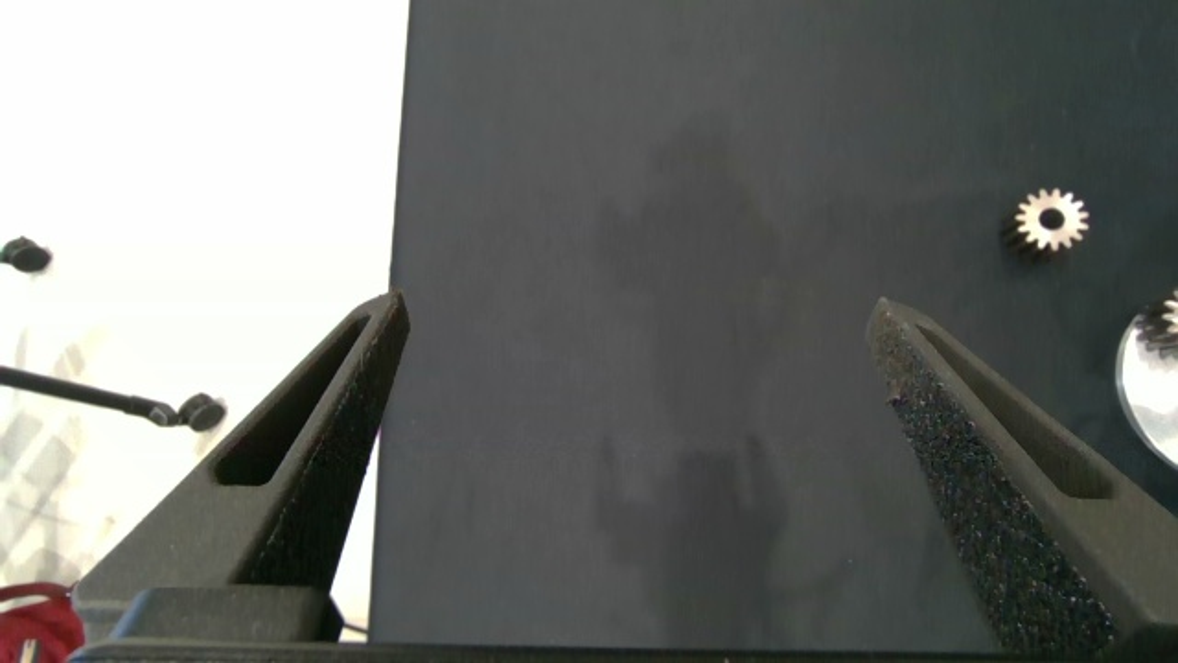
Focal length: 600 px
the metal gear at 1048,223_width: 0.038 m
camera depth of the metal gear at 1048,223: 0.399 m
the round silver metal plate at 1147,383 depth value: 0.382 m
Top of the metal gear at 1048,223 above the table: 0.028 m
